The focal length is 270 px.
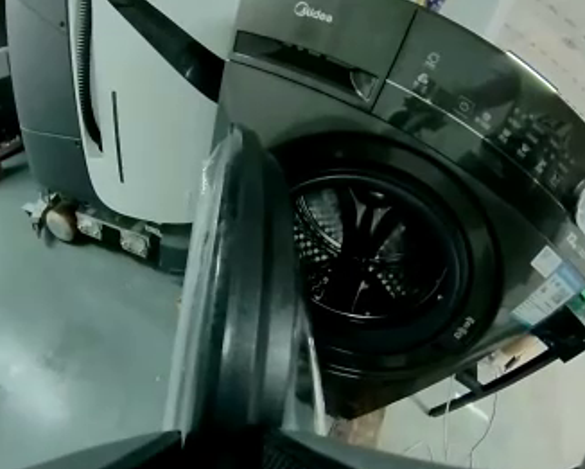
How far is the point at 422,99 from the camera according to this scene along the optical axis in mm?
293

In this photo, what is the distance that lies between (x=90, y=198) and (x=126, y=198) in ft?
0.457

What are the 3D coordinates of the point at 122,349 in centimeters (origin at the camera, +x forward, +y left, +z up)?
(60.2, 46.4, -31.1)

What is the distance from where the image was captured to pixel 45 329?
0.540 meters

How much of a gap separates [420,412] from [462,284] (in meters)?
0.849

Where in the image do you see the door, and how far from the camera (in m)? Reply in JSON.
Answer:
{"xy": [243, 283], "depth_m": 0.094}

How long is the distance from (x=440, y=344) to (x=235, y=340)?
1.535 ft

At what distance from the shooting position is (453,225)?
350 millimetres

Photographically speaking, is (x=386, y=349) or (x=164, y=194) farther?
(x=164, y=194)

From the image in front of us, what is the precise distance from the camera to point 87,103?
497 millimetres

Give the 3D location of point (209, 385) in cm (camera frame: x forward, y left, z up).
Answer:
(7.6, 2.6, -4.9)

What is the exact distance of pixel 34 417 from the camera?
37.3 cm

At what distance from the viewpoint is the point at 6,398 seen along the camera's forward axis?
0.363m

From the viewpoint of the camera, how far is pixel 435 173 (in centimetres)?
32.7

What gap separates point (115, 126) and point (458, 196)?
0.661m

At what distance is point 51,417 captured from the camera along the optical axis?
394 millimetres

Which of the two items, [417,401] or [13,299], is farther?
[417,401]

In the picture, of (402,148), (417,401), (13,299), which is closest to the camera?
(402,148)
